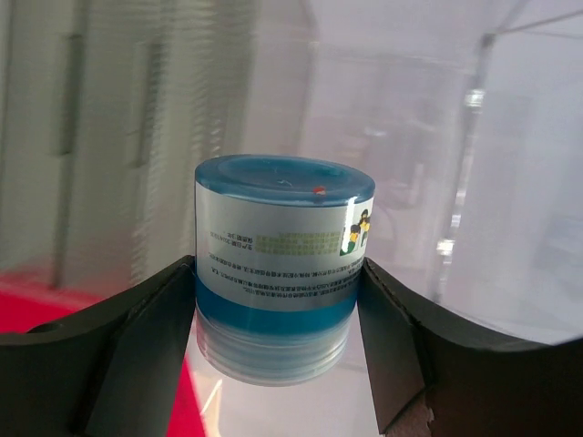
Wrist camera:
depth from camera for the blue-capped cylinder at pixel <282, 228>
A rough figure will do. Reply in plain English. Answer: The distance from the camera to the blue-capped cylinder at pixel <282, 228> is 0.10 meters.
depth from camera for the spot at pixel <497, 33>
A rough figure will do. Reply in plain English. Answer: The distance from the camera to the spot at pixel <497, 33> is 0.42 meters.
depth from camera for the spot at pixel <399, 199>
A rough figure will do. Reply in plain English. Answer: The distance from the camera to the spot at pixel <399, 199> is 0.48 meters.
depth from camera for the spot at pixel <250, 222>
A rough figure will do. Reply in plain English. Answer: The distance from the camera to the spot at pixel <250, 222> is 0.10 meters.
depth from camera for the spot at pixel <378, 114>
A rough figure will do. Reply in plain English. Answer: The distance from the camera to the spot at pixel <378, 114> is 0.40 meters.
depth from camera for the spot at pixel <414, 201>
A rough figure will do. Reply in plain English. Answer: The distance from the camera to the spot at pixel <414, 201> is 0.48 meters.
